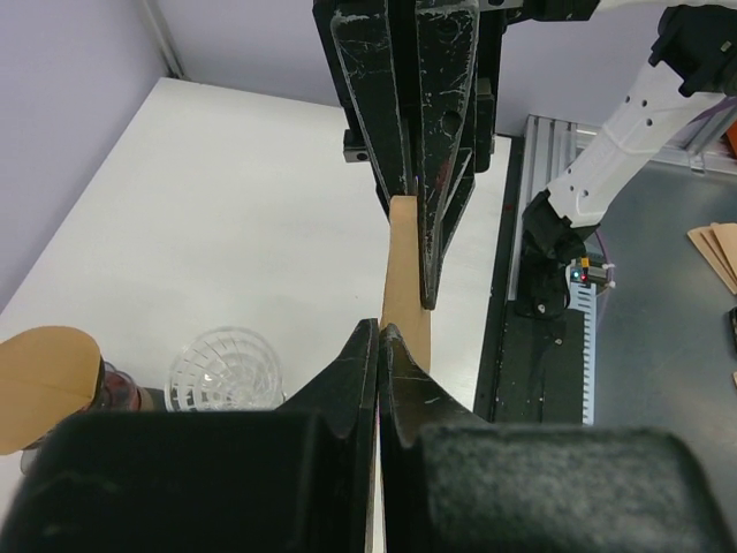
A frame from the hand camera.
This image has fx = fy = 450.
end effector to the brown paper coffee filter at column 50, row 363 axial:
11.2 centimeters
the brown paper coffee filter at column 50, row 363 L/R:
left
